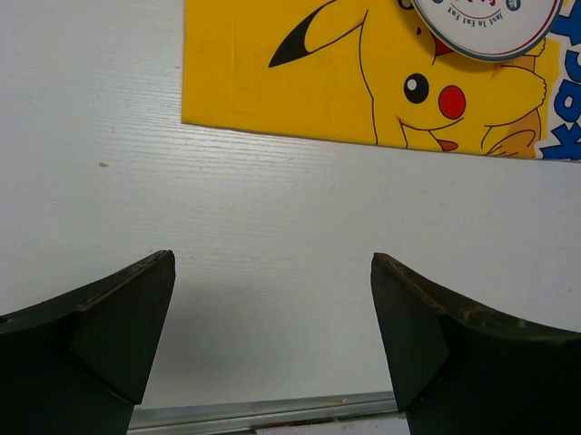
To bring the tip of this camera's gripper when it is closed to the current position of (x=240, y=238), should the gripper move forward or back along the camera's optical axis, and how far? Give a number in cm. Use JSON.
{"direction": "forward", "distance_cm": 17.0}

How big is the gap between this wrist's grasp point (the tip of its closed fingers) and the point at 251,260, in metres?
0.176

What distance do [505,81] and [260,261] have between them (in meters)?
0.326

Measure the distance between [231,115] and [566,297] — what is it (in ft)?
1.448

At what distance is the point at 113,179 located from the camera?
290 mm

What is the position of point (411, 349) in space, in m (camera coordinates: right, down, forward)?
(0.036, 0.037, 0.101)

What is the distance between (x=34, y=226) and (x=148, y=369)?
22.0cm

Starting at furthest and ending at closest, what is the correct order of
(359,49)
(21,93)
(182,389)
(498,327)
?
(359,49) → (182,389) → (21,93) → (498,327)

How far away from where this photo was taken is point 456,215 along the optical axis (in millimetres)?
376

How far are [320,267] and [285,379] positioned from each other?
0.365 feet

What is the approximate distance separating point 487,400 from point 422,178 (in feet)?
1.064

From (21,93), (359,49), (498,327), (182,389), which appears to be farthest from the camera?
(359,49)

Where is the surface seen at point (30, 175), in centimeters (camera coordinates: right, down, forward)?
(-19.7, -3.6, 27.5)

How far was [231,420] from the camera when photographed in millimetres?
327

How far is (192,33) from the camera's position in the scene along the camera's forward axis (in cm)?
29.8

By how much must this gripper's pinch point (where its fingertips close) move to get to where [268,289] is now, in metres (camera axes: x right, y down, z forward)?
(-0.009, 0.046, 0.179)

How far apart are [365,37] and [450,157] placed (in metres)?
0.149

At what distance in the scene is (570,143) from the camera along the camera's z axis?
409 millimetres

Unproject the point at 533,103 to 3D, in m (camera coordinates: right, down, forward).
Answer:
(0.278, -0.131, 0.393)

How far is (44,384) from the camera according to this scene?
0.070 metres

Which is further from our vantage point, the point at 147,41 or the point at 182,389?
the point at 182,389

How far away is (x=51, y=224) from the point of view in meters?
0.281

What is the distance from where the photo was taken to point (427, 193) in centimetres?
36.6

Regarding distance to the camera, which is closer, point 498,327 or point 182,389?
point 498,327

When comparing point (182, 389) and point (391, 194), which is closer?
point (182, 389)

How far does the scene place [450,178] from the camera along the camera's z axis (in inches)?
14.65

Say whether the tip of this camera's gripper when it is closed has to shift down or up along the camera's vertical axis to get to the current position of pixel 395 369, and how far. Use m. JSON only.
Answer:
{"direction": "down", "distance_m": 0.032}
